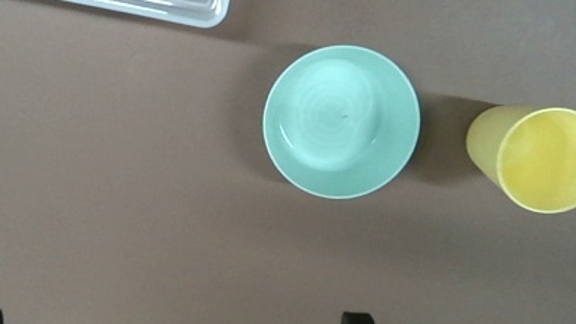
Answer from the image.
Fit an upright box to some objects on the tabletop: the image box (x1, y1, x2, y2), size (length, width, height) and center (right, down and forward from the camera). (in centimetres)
turquoise bowl: [264, 46, 420, 199]; [11.8, 11.5, 3.4]; [4.0, -3.3, 47.2] cm

